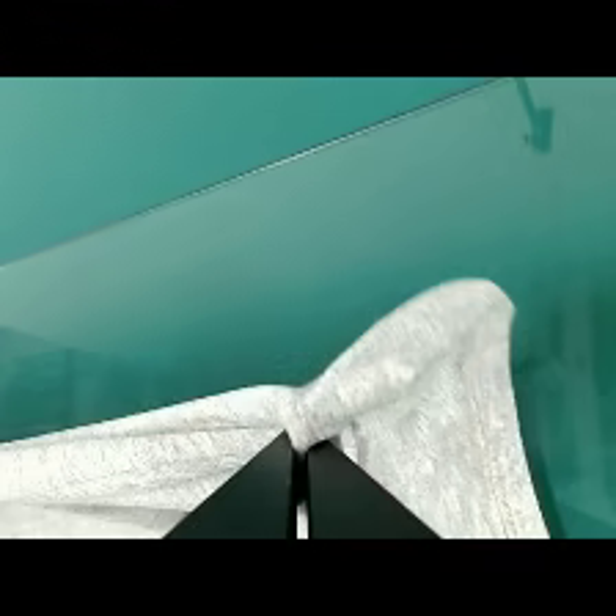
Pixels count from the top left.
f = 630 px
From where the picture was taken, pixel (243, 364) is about 0.401 metres away.
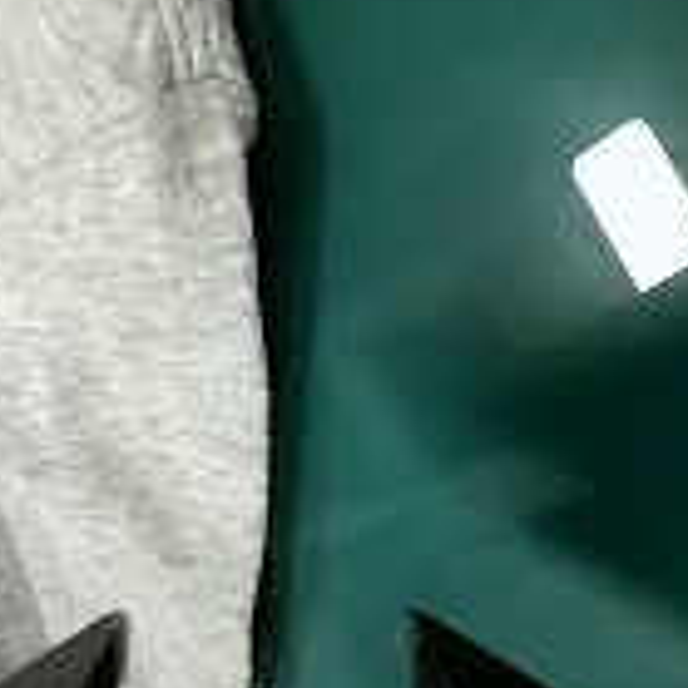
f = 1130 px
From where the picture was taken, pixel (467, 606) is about 0.197 metres away.
